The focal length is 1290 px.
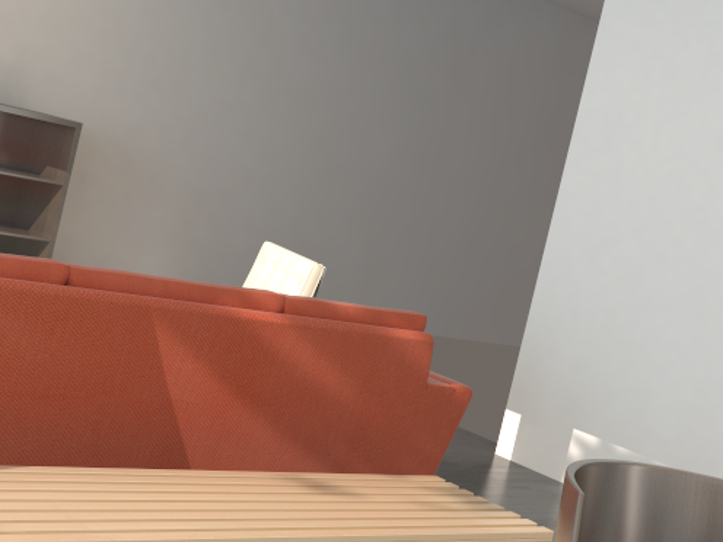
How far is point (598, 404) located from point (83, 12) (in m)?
4.38

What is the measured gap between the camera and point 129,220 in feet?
30.0

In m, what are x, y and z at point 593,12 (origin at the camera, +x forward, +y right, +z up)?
(11.66, 2.09, 2.33)

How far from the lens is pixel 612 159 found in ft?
21.5

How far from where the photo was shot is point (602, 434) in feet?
21.0

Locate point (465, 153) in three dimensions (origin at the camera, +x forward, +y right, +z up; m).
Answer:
(11.36, 0.91, 1.03)

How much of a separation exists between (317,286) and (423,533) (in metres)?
2.33

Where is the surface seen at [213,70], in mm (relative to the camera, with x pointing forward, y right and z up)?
(9363, -1084, 1469)

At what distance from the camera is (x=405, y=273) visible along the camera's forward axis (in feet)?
36.7

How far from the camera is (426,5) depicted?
1066cm

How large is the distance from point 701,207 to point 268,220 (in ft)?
14.8

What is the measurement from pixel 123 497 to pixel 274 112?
6.88 meters

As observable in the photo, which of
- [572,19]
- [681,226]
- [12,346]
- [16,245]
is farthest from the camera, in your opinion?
[572,19]

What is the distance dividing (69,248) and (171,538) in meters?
6.16

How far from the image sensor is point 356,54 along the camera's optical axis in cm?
1026

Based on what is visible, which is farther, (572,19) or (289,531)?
(572,19)

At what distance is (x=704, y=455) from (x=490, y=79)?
5934 mm

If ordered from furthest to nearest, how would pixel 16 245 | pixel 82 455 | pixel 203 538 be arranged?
1. pixel 16 245
2. pixel 82 455
3. pixel 203 538

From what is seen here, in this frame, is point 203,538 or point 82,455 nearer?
point 203,538

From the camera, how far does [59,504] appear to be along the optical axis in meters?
3.00

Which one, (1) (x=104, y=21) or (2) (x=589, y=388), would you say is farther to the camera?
(1) (x=104, y=21)

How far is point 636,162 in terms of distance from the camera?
644cm

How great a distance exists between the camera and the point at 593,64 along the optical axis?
6686 millimetres
